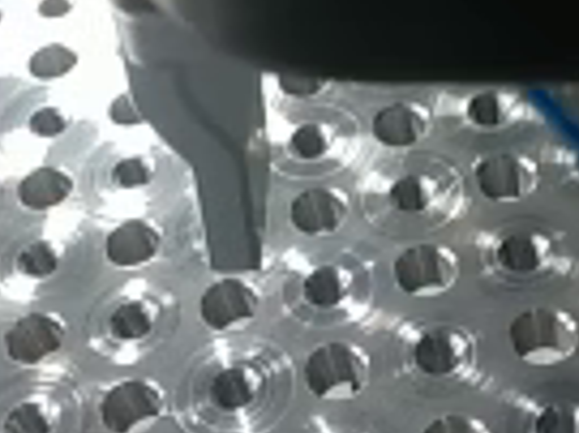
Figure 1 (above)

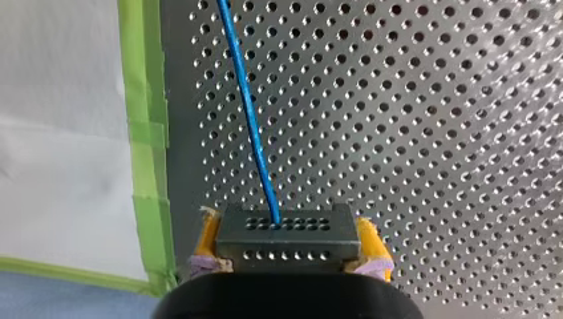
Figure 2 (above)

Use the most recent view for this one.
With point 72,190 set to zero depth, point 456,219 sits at -8 cm.
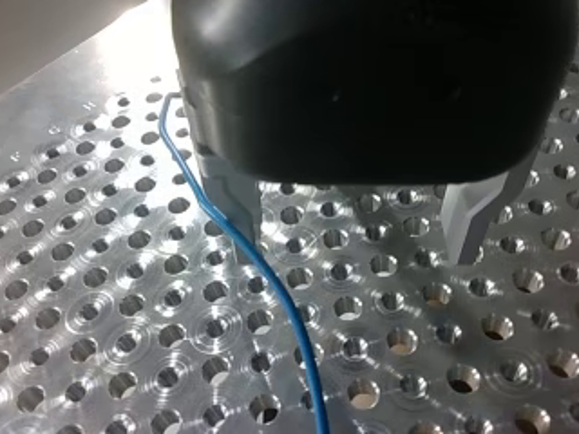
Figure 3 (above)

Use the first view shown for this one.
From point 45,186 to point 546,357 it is 8 cm.
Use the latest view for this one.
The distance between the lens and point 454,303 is 17 cm.
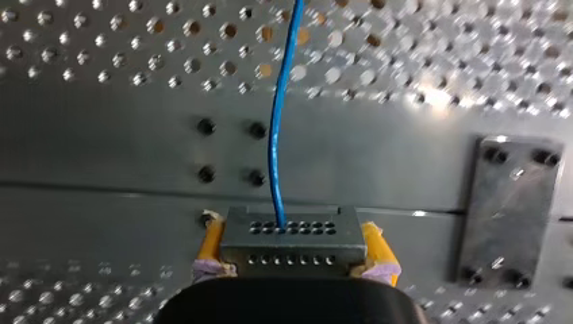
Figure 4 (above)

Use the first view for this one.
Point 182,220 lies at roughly 20 cm from the camera.
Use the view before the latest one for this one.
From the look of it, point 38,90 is 28 cm from the camera.
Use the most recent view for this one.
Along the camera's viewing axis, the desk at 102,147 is 24 cm out.
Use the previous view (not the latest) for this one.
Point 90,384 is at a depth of 17 cm.
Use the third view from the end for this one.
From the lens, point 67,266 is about 53 cm away.
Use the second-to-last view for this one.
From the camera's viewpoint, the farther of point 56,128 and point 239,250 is point 56,128.
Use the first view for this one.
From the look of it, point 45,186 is 21 cm from the camera.
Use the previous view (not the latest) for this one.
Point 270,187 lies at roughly 21 cm from the camera.
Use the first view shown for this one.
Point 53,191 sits 21 cm from the camera.
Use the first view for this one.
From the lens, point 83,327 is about 19 cm away.
